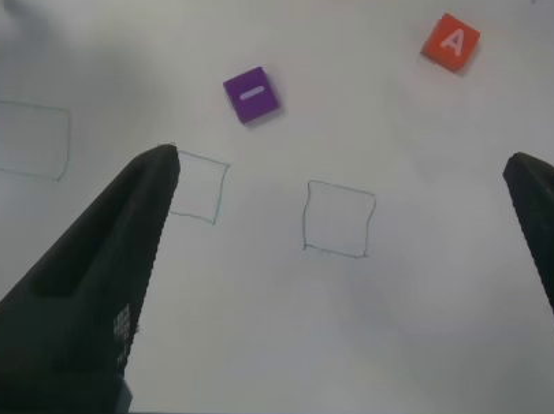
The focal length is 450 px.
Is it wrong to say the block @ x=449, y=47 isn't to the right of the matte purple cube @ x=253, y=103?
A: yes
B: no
A
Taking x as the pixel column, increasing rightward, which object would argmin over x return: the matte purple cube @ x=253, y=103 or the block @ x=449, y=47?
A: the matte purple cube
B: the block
A
